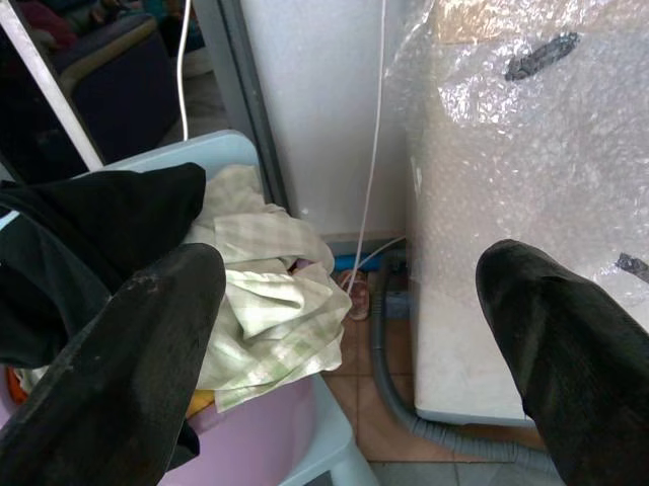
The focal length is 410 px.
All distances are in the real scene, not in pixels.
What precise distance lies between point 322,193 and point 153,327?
3.156 ft

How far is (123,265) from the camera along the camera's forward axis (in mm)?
304

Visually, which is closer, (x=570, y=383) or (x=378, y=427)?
(x=570, y=383)

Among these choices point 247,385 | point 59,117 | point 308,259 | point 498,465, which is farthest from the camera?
point 59,117

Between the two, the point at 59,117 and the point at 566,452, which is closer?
the point at 566,452

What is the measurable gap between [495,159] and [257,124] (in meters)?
0.628

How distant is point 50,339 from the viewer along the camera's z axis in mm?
303

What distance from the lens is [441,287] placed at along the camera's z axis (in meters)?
0.480

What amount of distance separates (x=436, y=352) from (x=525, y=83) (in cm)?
42.1

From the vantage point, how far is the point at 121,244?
310mm

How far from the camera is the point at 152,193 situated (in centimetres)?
35.6

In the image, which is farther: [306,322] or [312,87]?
[312,87]

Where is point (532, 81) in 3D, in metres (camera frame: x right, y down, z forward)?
(0.164, -0.124, 0.324)

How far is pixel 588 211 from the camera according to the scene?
14.86 inches

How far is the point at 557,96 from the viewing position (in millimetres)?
328

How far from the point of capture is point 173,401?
7.4 cm

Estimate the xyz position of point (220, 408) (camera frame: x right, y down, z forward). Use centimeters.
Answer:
(-7.8, 12.8, 31.0)

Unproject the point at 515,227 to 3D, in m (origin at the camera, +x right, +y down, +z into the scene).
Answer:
(0.186, -0.011, 0.401)

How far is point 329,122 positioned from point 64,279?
730 mm

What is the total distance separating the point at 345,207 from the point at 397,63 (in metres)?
0.693

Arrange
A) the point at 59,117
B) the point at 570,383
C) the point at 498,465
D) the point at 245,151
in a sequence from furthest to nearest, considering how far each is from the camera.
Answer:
the point at 59,117
the point at 498,465
the point at 245,151
the point at 570,383

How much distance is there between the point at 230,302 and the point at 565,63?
1.054ft

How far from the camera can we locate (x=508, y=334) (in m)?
0.087
